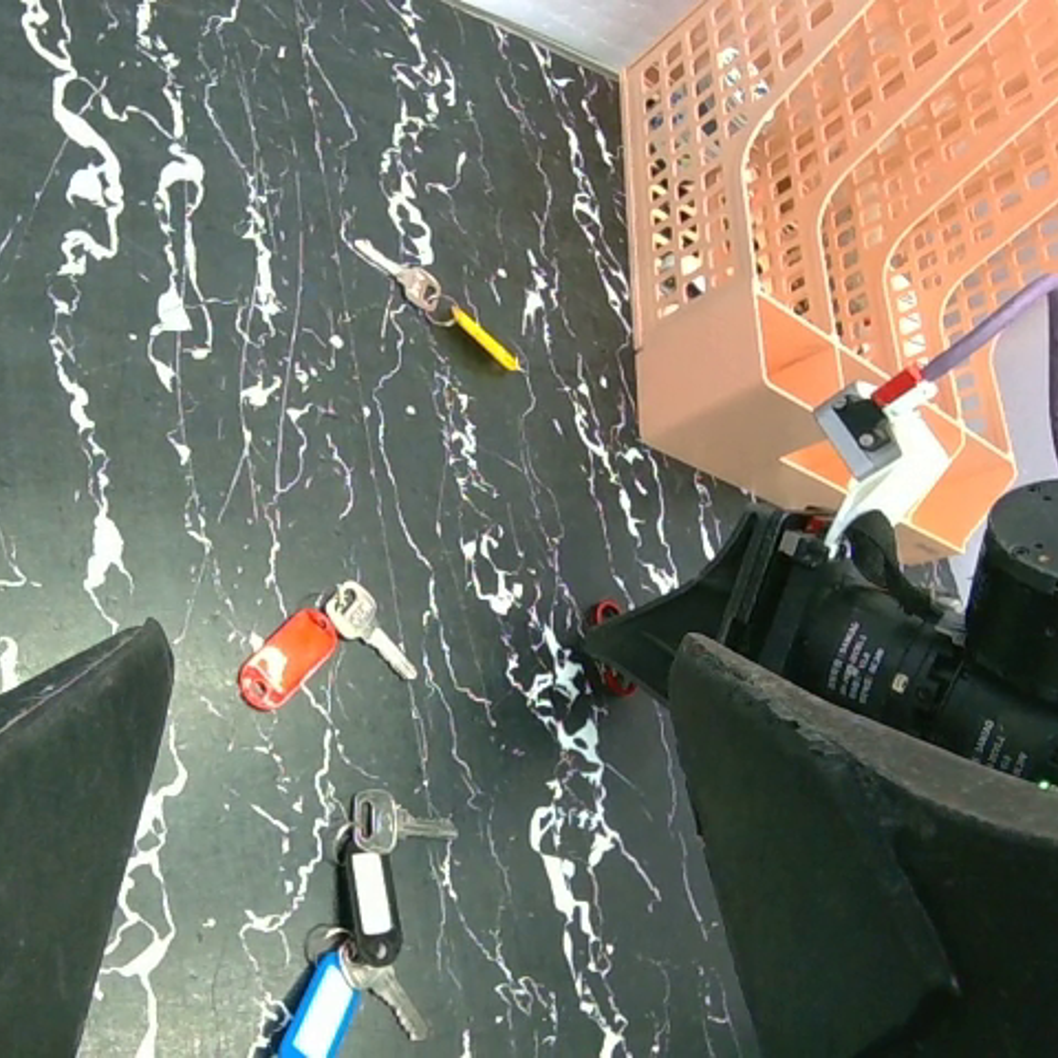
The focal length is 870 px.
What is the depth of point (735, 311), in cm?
49.1
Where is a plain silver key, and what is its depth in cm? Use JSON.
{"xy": [380, 821], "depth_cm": 34.9}
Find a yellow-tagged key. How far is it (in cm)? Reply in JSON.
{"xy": [468, 320], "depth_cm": 45.6}
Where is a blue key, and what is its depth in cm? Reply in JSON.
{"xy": [320, 1023], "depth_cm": 30.6}
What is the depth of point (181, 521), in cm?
33.9
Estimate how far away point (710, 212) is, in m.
0.536
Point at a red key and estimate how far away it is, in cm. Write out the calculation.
Pixel: (300, 644)
Edge pixels: (246, 700), (327, 619)
Apparent size = sqrt((327 - 246)**2 + (700 - 619)**2) = 115 px
Real size ~ 4.8 cm
Depth = focal length * real size / apparent size = 870 * 4.8 / 115 = 36.3 cm
